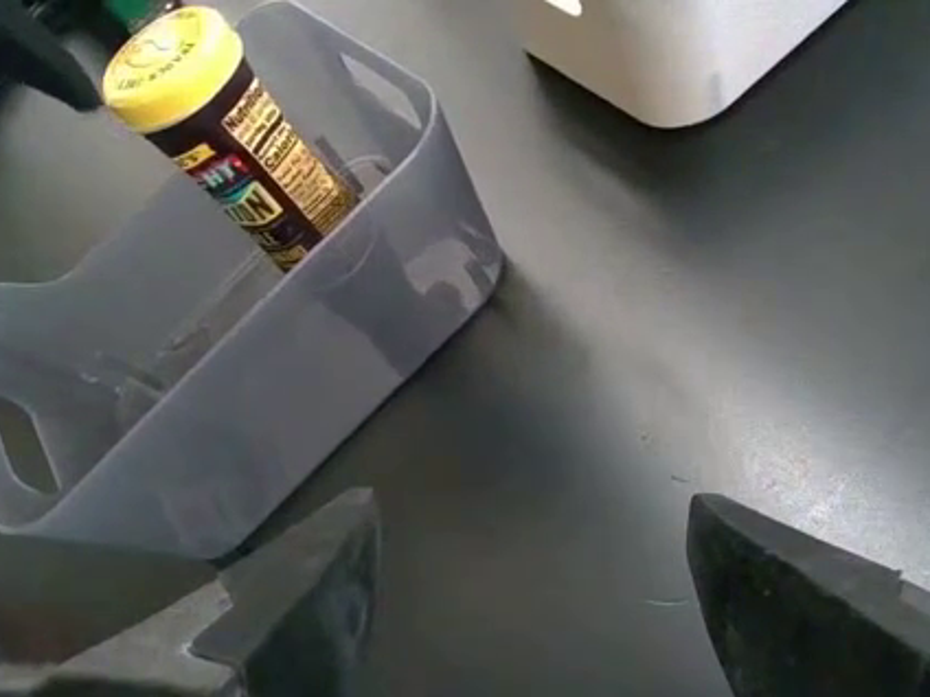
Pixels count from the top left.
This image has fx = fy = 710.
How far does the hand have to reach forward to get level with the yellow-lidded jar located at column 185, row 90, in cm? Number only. 15.6
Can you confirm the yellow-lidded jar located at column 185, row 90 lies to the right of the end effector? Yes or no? no
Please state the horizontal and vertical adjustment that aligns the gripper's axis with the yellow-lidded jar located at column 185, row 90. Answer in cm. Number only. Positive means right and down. [-10.5, -6.9]
